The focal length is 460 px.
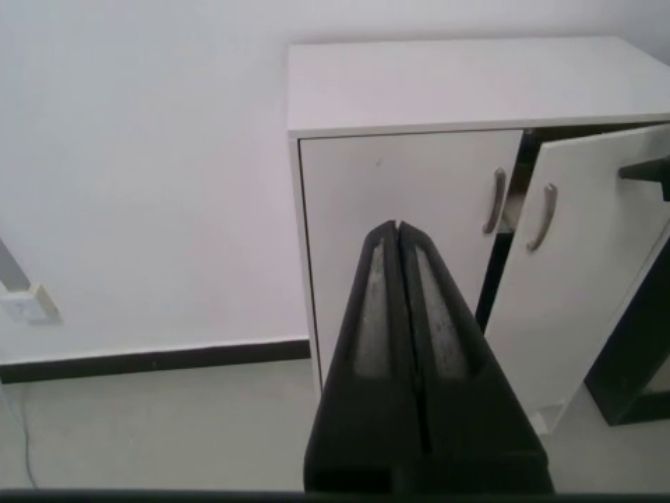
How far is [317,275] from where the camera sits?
1.955 ft

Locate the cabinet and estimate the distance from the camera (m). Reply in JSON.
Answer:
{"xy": [475, 69], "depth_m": 0.583}

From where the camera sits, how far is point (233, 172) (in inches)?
31.88

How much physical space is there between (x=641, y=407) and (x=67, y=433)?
130.0 cm

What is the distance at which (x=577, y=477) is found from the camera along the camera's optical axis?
94.9 cm

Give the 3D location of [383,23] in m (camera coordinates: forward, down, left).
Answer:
(0.669, -0.336, -0.072)

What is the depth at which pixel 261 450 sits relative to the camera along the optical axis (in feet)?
3.312

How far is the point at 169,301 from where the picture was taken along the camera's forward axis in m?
1.009

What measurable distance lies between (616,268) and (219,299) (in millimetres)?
769

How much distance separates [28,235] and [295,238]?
488mm

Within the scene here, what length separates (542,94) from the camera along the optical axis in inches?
20.62

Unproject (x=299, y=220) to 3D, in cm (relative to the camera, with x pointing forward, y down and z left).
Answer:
(52.7, -3.6, 4.0)

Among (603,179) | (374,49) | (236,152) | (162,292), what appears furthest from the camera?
(162,292)

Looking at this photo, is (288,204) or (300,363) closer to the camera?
(288,204)

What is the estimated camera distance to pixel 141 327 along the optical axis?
3.477ft

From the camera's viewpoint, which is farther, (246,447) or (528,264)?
(246,447)

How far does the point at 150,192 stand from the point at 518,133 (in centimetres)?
62.5

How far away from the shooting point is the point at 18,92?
69.9 centimetres
